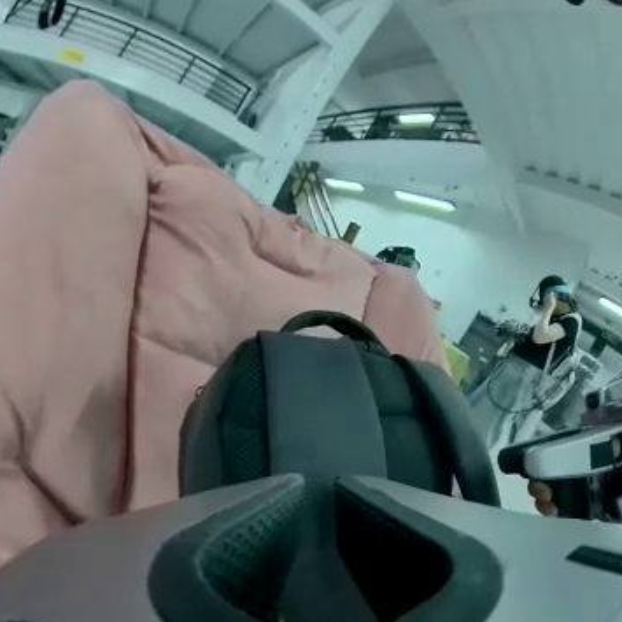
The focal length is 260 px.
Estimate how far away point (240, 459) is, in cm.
14.2
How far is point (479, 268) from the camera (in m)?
3.510
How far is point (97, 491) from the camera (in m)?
0.150
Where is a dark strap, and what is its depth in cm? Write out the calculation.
Position in the image: (323, 417)
Opposite edges: (267, 409), (374, 401)
Apparent size = √((374 - 267)² + (409 - 401)²) = 107 px
Actual size ≈ 6.3 cm
Depth = focal length × actual size / apparent size = 260 × 6.3 / 107 = 15.3 cm
